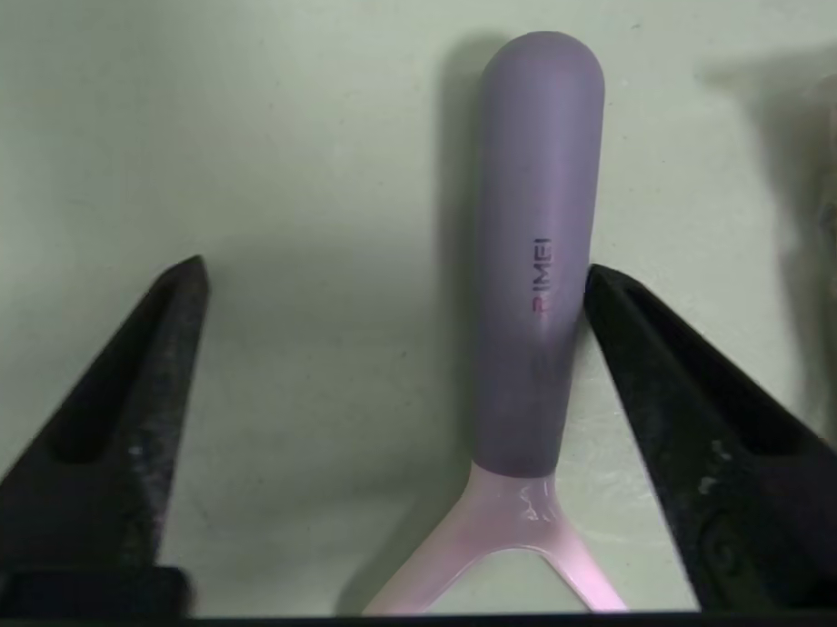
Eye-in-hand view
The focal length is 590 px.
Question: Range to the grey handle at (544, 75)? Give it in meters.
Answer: 0.104

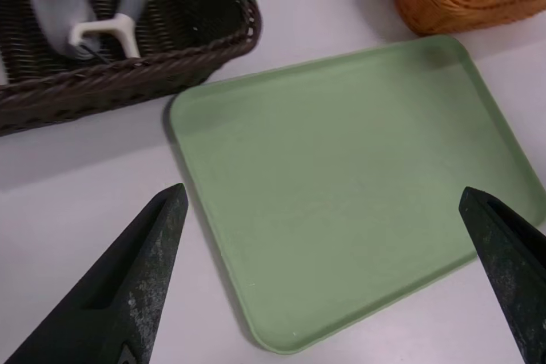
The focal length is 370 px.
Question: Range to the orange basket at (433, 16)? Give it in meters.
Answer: 0.424

